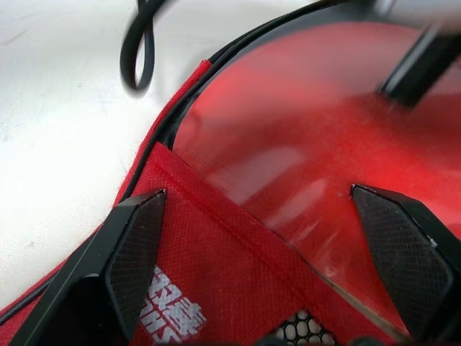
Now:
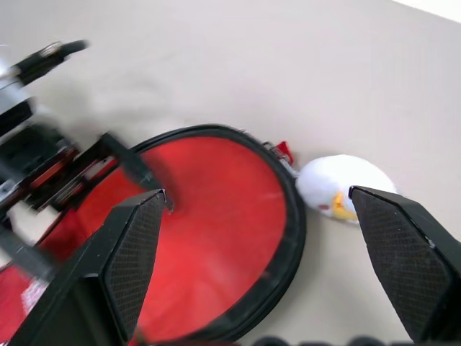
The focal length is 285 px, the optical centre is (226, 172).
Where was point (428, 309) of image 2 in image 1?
on the gripper
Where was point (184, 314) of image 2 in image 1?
hidden
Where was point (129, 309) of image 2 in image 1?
on the gripper
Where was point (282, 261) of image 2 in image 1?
out of view
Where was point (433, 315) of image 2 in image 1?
on the gripper
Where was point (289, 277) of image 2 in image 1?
out of view
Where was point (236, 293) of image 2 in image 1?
out of view
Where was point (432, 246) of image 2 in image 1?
on the gripper
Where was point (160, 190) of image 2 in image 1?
on the gripper
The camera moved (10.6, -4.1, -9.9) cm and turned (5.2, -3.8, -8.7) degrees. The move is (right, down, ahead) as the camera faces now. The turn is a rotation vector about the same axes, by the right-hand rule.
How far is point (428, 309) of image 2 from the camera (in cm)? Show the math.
In image 1: it moves with the camera, so can't triangulate
Estimated depth ≈ 6.4 cm
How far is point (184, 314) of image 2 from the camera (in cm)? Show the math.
In image 1: hidden, so can't triangulate
Estimated depth ≈ 19.0 cm
